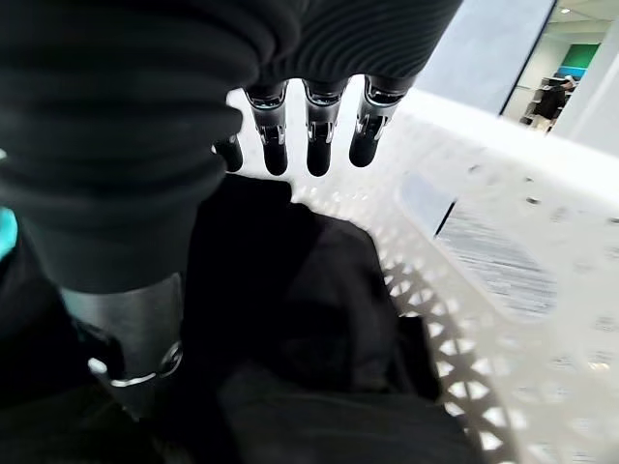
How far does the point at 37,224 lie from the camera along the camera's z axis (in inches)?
1.94

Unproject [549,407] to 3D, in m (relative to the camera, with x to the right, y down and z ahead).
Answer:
(0.139, 0.088, 0.166)

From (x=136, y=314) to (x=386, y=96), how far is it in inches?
4.87

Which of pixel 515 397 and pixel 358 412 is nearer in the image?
pixel 358 412

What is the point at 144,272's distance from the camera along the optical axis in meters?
0.060

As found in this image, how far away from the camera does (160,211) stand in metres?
0.056

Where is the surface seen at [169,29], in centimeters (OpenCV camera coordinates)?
(-1.8, -3.1, 4.4)

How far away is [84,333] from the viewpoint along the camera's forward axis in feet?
0.205

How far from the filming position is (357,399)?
0.129m

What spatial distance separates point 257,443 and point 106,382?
0.061m

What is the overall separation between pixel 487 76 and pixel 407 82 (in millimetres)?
375

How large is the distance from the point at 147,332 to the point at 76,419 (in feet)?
0.184

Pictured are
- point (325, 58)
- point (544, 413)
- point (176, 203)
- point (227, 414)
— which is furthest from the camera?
point (544, 413)

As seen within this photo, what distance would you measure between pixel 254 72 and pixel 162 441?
0.364 ft

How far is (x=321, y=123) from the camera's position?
16.3 centimetres

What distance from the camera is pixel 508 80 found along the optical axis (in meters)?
0.388

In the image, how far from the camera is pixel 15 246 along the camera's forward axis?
16.5 centimetres

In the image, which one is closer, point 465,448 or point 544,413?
point 465,448

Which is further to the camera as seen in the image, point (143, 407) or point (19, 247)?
point (19, 247)

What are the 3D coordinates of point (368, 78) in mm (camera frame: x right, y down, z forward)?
(29, -67, 122)

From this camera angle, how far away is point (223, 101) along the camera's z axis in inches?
2.39

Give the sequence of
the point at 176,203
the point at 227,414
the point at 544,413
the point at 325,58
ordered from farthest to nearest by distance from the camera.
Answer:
the point at 544,413 > the point at 227,414 > the point at 325,58 > the point at 176,203
